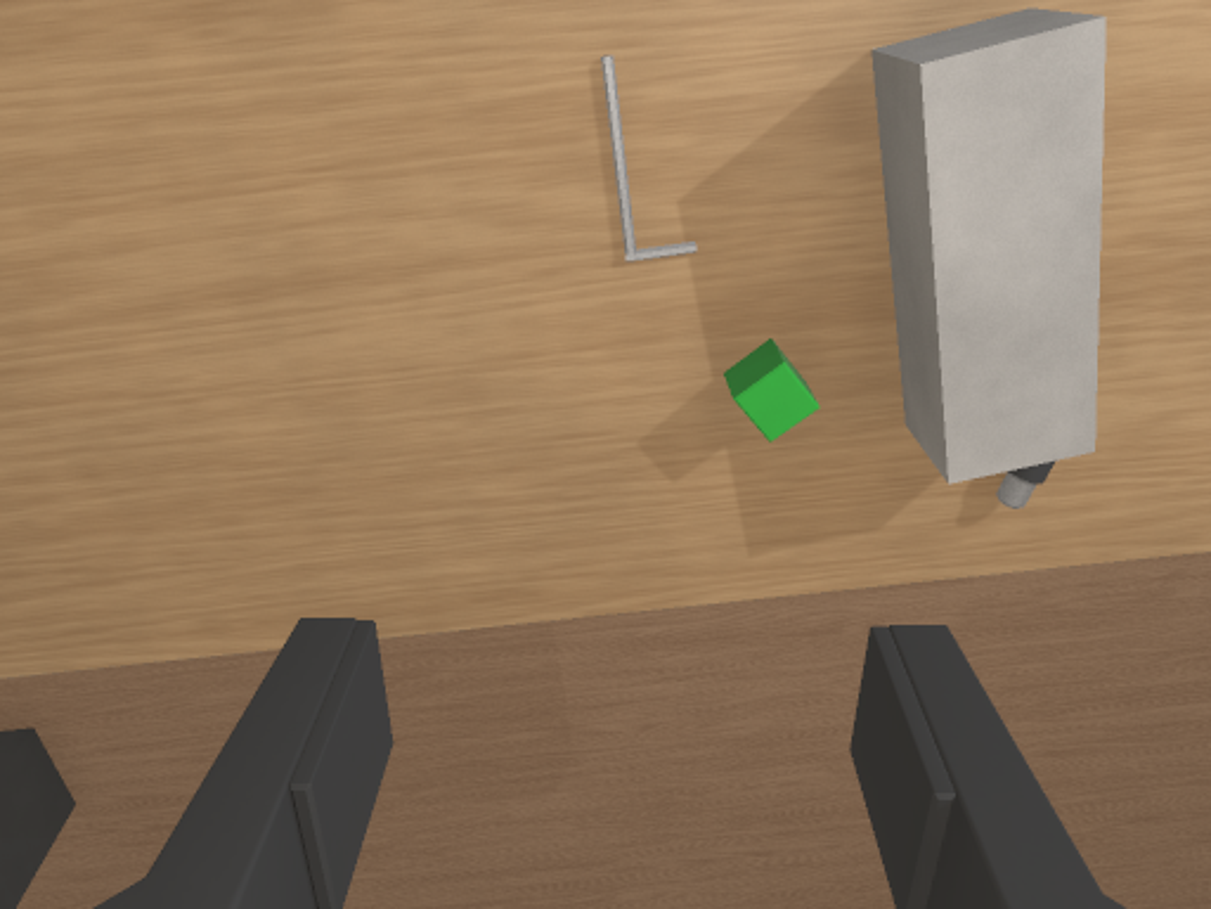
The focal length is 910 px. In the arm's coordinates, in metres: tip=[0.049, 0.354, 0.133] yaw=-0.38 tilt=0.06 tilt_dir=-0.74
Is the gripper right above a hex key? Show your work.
Hex key: at (623, 176)
Spot straight below the gripper: (586, 232)
Gap right in the picture ≈ 0.013 m
Gap up in the picture ≈ 0.019 m
Picture right, in the arm's axes = (cos(yaw), sin(yaw)) = (cos(-0.38), sin(-0.38)) = (0.929, -0.371)
Picture up, in the arm's axes = (-sin(yaw), cos(yaw)) = (0.371, 0.929)
Move = gap right · picture right + gap up · picture up = 0.013 · (0.929, -0.371) + 0.019 · (0.371, 0.929) = (0.019, 0.013) m
Target = tip + move = (0.049, 0.354) + (0.019, 0.013) = (0.068, 0.367) m
Distance to move = √(0.019² + 0.013²) = 0.023 m
Lined up (within 0.02 m)? 0.023 ≥ 0.02, so no
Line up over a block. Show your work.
Block: at (769, 391)
Spot straight below the gripper: (586, 232)
Gap right in the picture ≈ 0.063 m
Gap up in the picture ≈ -0.051 m
Picture right, in the arm's axes = (cos(yaw), sin(yaw)) = (cos(-0.38), sin(-0.38)) = (0.929, -0.371)
Picture up, in the arm's axes = (-sin(yaw), cos(yaw)) = (0.371, 0.929)
Move = gap right · picture right + gap up · picture up = 0.063 · (0.929, -0.371) + (-0.051) · (0.371, 0.929) = (0.040, -0.071) m
Target = tip + move = (0.049, 0.354) + (0.040, -0.071) = (0.089, 0.283) m
Distance to move = √(0.040² + (-0.071)²) = 0.081 m
Lined up already (within 0.02 m)? 0.081 ≥ 0.02, so no
